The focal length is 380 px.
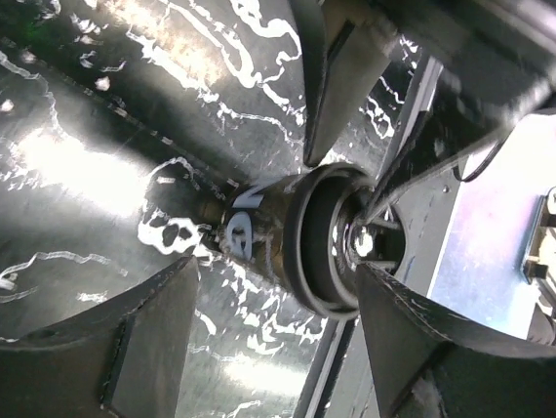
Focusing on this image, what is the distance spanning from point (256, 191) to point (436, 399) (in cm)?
18.2

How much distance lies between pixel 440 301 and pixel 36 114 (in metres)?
0.483

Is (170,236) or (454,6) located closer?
(454,6)

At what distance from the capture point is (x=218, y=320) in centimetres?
27.9

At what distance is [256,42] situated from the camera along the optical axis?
0.281m

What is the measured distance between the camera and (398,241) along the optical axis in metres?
0.229

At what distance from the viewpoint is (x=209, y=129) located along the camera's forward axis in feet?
0.862

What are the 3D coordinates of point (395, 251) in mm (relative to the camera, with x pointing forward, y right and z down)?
(228, 71, 26)

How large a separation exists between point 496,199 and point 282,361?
1.499 ft

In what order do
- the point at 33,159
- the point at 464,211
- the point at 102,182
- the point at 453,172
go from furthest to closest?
the point at 464,211, the point at 453,172, the point at 102,182, the point at 33,159

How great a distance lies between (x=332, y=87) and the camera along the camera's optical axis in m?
0.162

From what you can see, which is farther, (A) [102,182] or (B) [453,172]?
(B) [453,172]

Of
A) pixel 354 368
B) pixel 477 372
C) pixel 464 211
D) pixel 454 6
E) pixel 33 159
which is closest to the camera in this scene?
pixel 477 372

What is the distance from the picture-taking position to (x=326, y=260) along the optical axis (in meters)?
0.189

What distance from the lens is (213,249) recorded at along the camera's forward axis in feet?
0.893

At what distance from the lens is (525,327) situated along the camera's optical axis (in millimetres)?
736

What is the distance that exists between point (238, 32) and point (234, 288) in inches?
7.29

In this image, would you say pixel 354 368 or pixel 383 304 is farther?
pixel 354 368

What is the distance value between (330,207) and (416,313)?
106 millimetres

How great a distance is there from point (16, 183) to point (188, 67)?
0.122m

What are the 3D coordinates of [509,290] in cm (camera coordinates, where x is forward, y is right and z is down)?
(66.1, 41.3, 14.5)

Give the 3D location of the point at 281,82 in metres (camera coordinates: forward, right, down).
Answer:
(0.300, 0.003, -0.099)

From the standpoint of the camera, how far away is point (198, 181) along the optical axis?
261 mm
